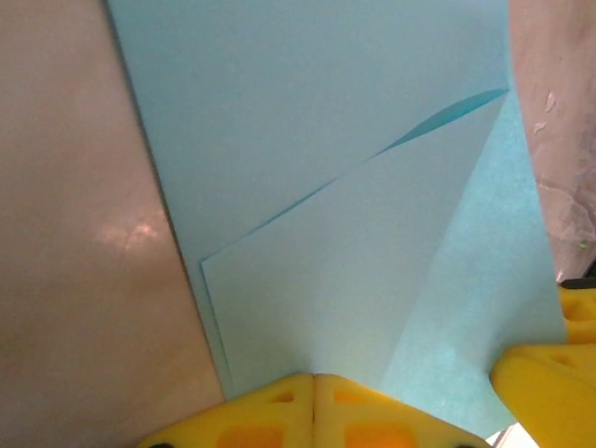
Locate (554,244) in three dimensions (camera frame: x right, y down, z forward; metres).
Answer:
(0.124, 0.010, 0.215)

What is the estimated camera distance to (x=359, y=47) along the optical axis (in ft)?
0.25

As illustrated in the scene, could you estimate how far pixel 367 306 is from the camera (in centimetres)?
10.2

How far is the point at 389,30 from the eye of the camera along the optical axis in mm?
82

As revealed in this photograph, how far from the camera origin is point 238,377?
7.8 cm

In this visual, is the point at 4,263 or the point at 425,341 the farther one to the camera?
the point at 425,341

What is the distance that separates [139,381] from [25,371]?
16 millimetres

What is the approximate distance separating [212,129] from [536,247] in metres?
0.12

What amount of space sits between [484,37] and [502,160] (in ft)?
0.11

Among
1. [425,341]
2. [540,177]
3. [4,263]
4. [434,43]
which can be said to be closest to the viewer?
[4,263]

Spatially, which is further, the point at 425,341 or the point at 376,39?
the point at 425,341

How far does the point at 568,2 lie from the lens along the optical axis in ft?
0.47

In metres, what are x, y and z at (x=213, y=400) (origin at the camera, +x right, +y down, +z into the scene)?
(-0.014, 0.029, 0.075)

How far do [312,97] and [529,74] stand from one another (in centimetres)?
9.5

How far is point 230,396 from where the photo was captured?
78 mm

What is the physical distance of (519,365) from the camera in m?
0.12

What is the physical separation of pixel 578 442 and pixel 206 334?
0.10 m

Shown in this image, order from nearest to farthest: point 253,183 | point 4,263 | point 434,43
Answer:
point 4,263, point 253,183, point 434,43

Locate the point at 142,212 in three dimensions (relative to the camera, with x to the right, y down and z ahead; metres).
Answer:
(-0.019, -0.001, 0.057)

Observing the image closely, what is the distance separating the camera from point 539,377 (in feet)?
0.39

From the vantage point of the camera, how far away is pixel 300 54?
2.70 inches

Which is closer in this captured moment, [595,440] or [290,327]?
[290,327]
